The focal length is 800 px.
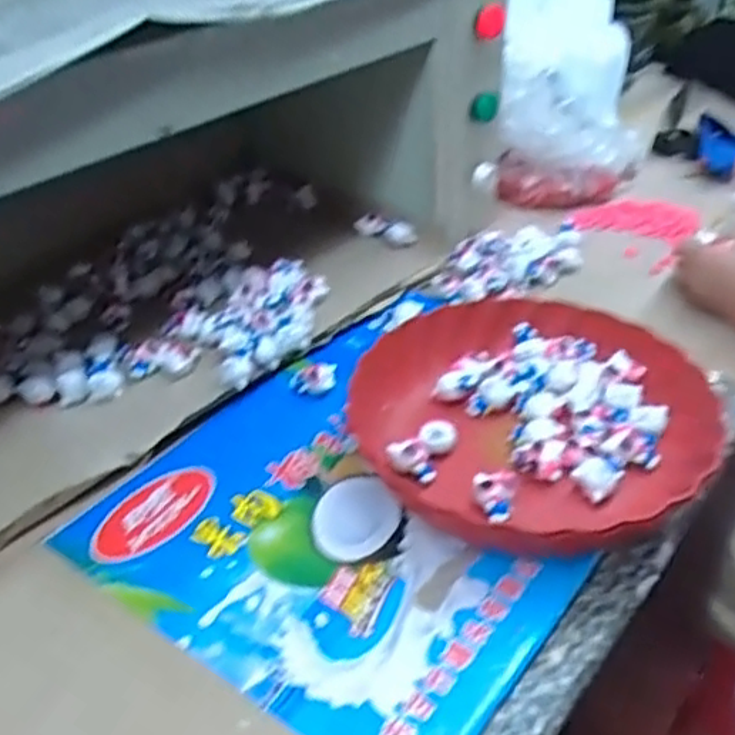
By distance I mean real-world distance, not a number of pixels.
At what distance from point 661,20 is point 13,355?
42.34 inches

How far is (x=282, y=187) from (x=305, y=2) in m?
0.315

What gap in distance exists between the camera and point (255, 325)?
0.661 metres

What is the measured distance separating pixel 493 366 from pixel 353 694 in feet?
0.925

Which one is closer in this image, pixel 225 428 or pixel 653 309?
pixel 225 428

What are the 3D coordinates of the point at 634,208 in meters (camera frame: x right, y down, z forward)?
(0.288, -0.172, 0.874)

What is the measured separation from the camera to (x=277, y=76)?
1.918 ft

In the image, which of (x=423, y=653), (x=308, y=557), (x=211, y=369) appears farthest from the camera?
(x=211, y=369)

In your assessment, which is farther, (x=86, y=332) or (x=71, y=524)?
(x=86, y=332)

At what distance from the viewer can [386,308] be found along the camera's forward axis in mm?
716

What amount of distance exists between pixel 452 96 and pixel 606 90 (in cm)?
45.0

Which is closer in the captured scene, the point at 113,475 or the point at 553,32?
the point at 113,475

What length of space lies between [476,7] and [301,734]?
1.964ft

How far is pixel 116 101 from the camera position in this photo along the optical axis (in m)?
0.492

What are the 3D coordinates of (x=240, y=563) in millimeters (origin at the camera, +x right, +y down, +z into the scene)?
(-81, 125, 506)

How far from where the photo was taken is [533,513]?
52.6 centimetres

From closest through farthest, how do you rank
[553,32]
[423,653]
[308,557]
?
[423,653] → [308,557] → [553,32]

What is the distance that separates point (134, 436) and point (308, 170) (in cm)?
45.7

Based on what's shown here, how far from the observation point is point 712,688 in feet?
3.356

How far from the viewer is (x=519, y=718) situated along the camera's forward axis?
42.9 centimetres

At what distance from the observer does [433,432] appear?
22.14 inches

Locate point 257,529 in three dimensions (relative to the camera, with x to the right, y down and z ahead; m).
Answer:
(-0.073, 0.108, 0.529)

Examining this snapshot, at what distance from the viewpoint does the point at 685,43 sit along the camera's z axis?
3.987 ft
